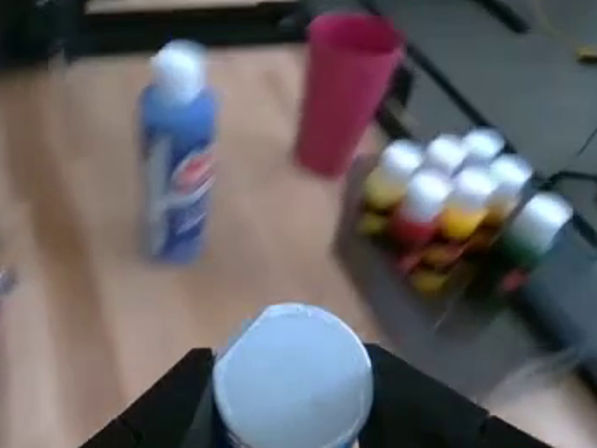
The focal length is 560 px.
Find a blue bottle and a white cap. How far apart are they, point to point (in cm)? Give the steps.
Blue bottle: at (176, 99), depth ≈ 33.8 cm
White cap: at (180, 57), depth ≈ 33.2 cm
Difference in the image plane ≈ 2.3 cm
Depth difference = 33.8 - 33.2 = 0.6 cm
Total distance = √(difference in the image plane² + depth difference²) = √(2.3² + 0.6²) = 2.4 cm
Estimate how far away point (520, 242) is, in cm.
38.9
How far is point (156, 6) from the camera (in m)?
0.716
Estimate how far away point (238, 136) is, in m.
0.566
